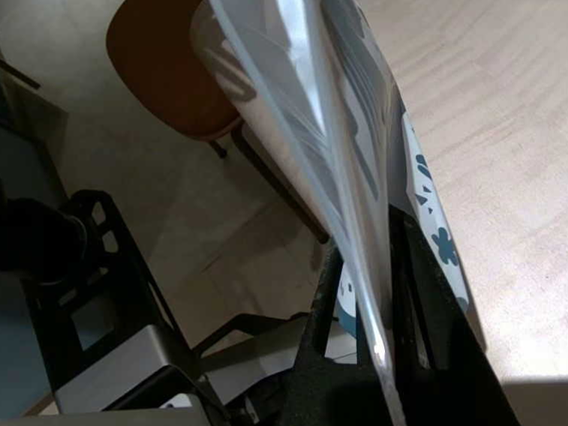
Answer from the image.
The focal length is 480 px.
From where this photo was taken, how far away is the spot at pixel <232, 288>? Tell me briefly. Answer: 1.234 metres, roughly.
Tell me how far it is between the spot at pixel <497, 210> and the spot at pixel <457, 75>. Tell me briefly. Answer: approx 0.088 metres
In three-dimensional space, how far apart are the spot at pixel <559, 394> and the spot at pixel <461, 102>? Tell me briefly. Answer: Approximately 0.162 metres.
please estimate depth for the spot at pixel <457, 75>
Answer in a sentence. Answer: It's 0.276 metres away.
Of the spot at pixel <113, 422> and the spot at pixel <497, 210>, which lies nearer to the camera? Tell me briefly. Answer: Should be the spot at pixel <497, 210>.
Of the spot at pixel <559, 394> and the spot at pixel <461, 102>, which one is farther from the camera? Answer in a sentence. Answer: I'd go with the spot at pixel <461, 102>.
is the camera less than 3 metres away from the spot at pixel <148, 242>
Return a boolean. Answer: true
